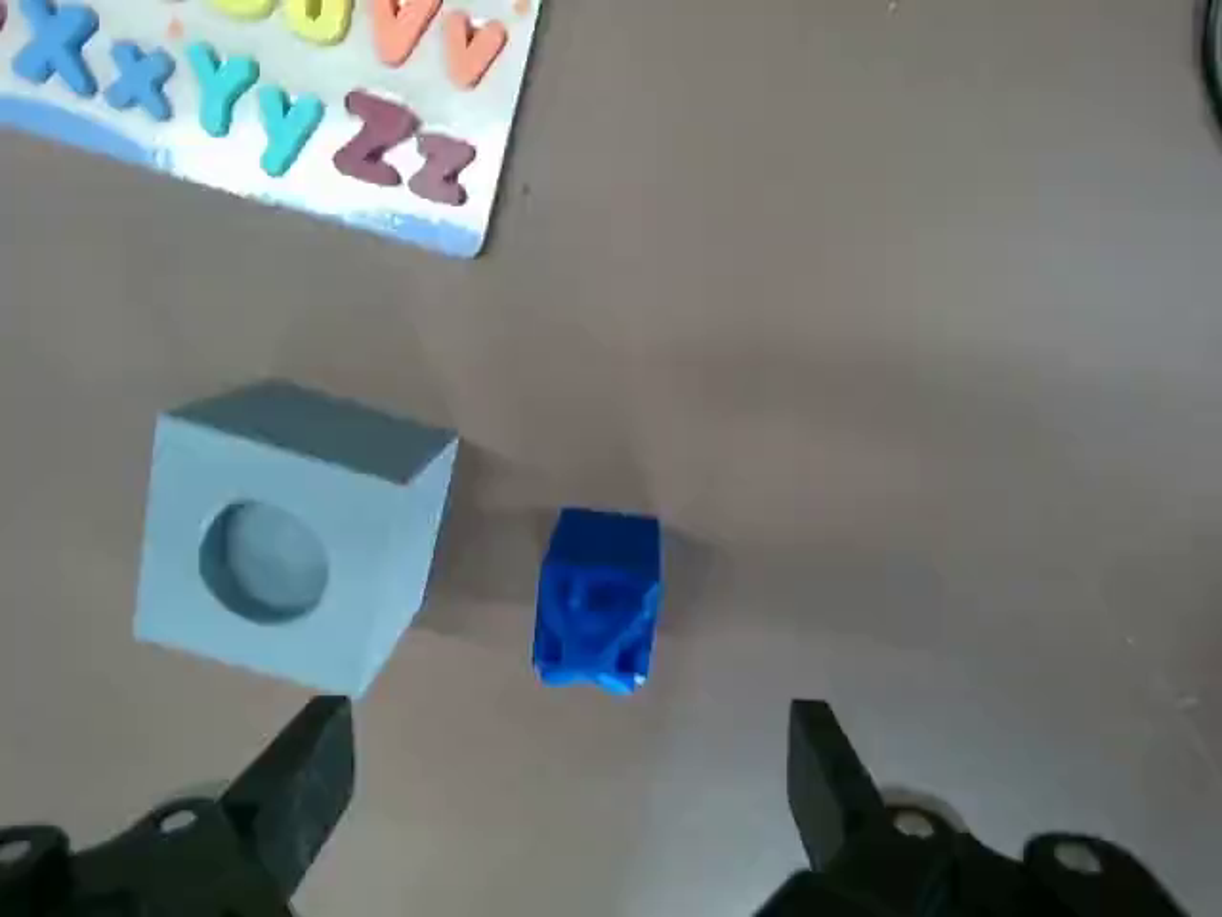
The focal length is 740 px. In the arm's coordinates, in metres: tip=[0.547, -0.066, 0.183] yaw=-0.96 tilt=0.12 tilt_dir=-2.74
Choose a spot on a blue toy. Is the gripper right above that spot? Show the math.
Blue toy: pixel (600, 597)
Where the gripper would land: (612, 481)
Error right in the image ≈ -0.002 m
Error up in the image ≈ -0.025 m
Image right, in the arm's axes = (cos(yaw), sin(yaw)) = (cos(-0.96), sin(-0.96)) = (0.574, -0.819)
Image up, in the arm's axes = (-sin(yaw), cos(yaw)) = (0.819, 0.574)
Move = error right × image right + error up × image up = -0.002 × (0.574, -0.819) + (-0.025) × (0.819, 0.574) = (-0.022, -0.013) m
Goal = tip + move = (0.547, -0.066) + (-0.022, -0.013) = (0.525, -0.079) m
Length of the move = √((-0.022)² + (-0.013)²) = 0.026 m
Lined up (within 0.02 m)? 0.026 ≥ 0.02, so no
